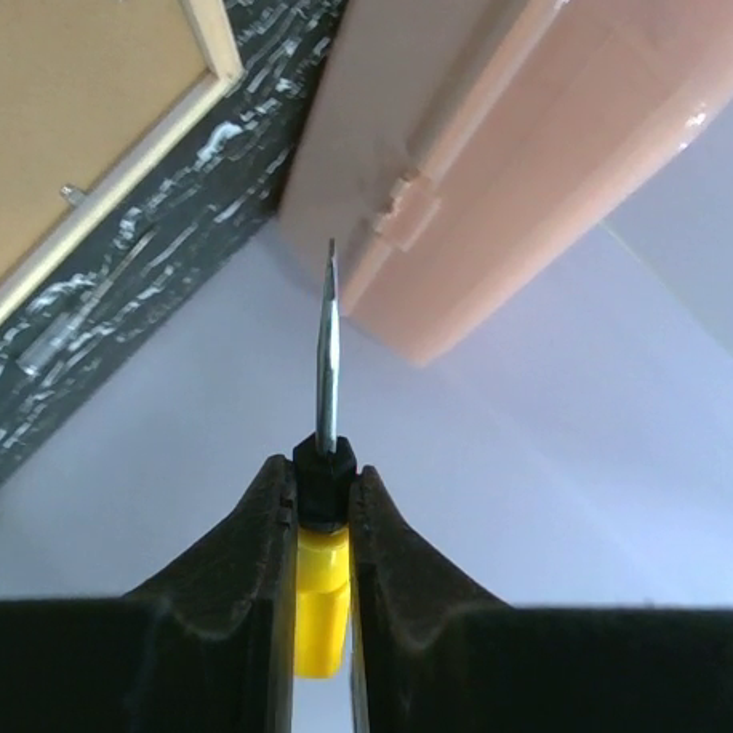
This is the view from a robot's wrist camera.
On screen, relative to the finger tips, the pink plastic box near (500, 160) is higher.
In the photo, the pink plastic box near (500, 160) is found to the right of the gripper.
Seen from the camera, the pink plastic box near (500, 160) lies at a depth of 44.1 centimetres.
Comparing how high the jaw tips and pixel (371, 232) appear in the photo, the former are lower.
